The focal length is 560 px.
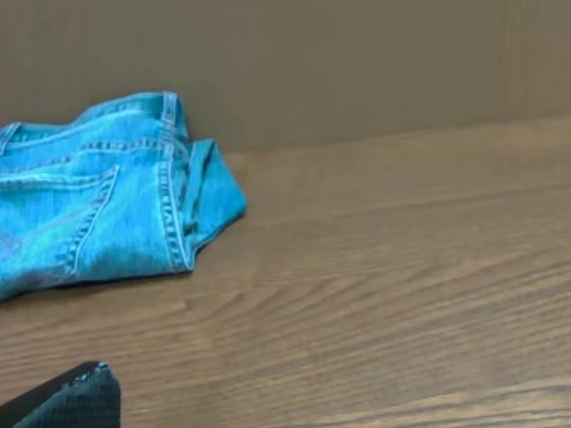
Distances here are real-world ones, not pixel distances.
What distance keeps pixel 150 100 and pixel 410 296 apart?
327 millimetres

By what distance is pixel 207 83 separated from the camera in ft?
1.931

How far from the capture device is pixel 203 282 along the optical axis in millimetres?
431

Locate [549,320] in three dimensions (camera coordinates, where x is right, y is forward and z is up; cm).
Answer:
(16.6, 33.2, -6.8)

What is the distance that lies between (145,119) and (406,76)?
26.4cm

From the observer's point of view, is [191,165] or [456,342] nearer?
[456,342]

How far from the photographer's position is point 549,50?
1.845ft

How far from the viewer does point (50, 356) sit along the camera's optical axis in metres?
0.388

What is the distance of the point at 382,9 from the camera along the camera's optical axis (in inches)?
21.42

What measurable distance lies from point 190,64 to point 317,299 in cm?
30.5

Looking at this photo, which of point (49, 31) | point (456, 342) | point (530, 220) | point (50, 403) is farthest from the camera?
point (49, 31)

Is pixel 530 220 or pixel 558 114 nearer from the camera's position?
pixel 530 220

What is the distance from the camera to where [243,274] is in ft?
1.414

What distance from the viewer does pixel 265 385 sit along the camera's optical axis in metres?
0.332

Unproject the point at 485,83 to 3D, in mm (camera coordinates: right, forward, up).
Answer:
(219, 582, 144)

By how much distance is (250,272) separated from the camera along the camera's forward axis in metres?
0.432

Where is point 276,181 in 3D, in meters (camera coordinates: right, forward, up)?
(-0.007, 0.558, 0.032)

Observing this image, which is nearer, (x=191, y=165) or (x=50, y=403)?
(x=50, y=403)

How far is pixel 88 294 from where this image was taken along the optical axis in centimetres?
44.0

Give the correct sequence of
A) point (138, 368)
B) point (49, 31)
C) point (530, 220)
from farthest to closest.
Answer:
1. point (49, 31)
2. point (530, 220)
3. point (138, 368)

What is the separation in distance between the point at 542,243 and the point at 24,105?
1.676ft

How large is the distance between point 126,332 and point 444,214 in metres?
0.256

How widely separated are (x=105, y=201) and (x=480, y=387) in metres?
0.309
